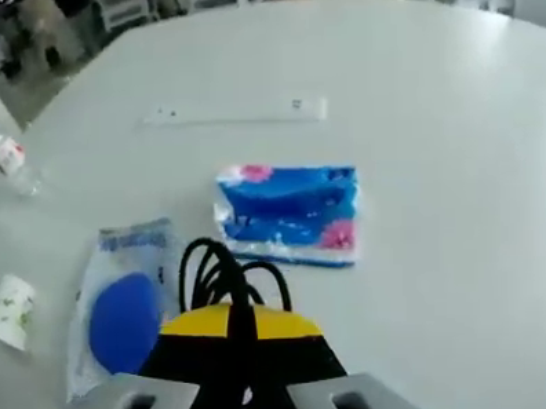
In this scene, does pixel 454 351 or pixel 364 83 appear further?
pixel 364 83

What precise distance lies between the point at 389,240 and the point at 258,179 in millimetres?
135

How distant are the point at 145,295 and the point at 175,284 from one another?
32 millimetres

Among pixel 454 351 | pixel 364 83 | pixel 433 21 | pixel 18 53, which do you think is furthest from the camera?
pixel 18 53

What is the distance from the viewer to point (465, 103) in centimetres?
34.4

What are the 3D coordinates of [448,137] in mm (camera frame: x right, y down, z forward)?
(224, -79, 315)

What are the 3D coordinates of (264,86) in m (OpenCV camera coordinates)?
(-0.012, -0.187, 0.435)

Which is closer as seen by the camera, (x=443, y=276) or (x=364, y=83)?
(x=443, y=276)

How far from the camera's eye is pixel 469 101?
34.8 centimetres

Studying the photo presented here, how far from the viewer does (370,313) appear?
0.723ft

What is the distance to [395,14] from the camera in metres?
0.567

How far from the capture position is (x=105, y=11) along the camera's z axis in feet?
6.900

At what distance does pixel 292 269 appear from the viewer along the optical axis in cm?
25.5

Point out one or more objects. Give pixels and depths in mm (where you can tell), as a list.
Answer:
- black cable coil (225, 273)
- bottle (2, 150): 297 mm
- white power strip (233, 112): 405 mm
- tissue pack (288, 215): 270 mm
- cup (8, 311): 201 mm
- packet (123, 309): 236 mm

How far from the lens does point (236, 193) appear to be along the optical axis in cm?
27.0

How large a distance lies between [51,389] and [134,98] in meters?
0.508

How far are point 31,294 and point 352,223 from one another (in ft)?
1.173

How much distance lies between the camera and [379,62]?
0.432m
